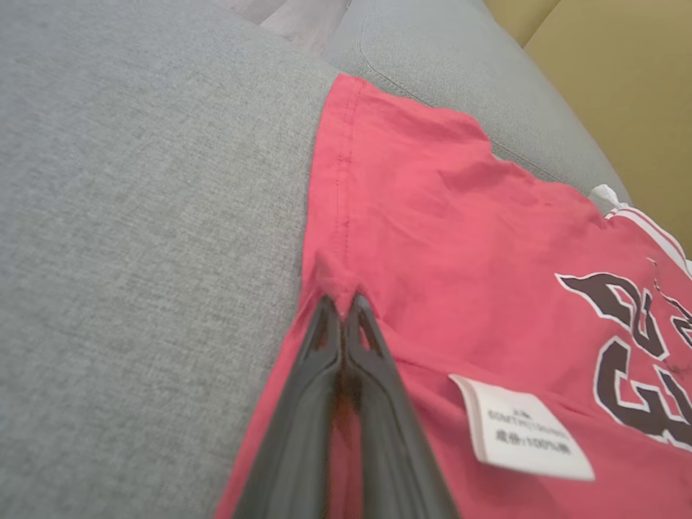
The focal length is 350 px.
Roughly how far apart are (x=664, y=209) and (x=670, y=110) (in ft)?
0.716

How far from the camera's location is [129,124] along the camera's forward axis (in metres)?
0.134

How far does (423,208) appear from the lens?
6.80 inches

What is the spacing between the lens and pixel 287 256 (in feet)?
0.405

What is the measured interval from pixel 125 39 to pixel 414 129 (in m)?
0.159

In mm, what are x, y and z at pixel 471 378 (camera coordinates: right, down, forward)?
(40, 38, 112)

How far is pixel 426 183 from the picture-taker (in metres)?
0.186

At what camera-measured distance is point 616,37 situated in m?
0.869

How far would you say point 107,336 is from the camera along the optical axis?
0.085 meters

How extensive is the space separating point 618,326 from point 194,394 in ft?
0.607

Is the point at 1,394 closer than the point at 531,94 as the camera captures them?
Yes

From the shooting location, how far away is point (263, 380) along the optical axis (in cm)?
9.4

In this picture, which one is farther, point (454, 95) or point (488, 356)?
point (454, 95)

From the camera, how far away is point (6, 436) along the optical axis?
0.217ft

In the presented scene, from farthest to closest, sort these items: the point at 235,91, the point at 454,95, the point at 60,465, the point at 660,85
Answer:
the point at 660,85 > the point at 454,95 > the point at 235,91 > the point at 60,465

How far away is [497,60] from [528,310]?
0.627 m

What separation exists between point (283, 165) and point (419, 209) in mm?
67

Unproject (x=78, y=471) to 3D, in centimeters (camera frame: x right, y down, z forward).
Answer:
(-5.5, 4.4, 6.8)

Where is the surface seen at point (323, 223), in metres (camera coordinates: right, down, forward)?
(-0.009, -0.013, 0.135)

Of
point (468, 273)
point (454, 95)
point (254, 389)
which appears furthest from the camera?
point (454, 95)

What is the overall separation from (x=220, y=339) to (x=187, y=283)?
0.020 m

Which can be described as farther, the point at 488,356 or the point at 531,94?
the point at 531,94

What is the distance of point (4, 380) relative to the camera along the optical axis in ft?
0.235
